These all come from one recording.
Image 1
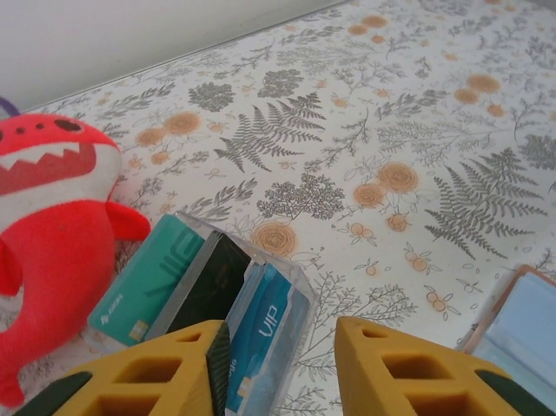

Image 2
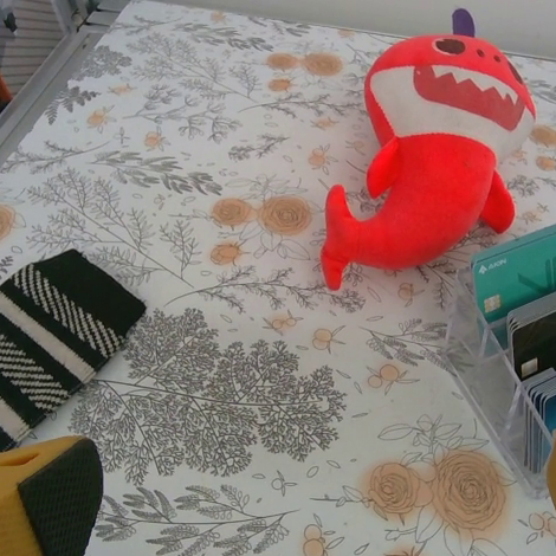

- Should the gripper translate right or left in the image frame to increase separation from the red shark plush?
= left
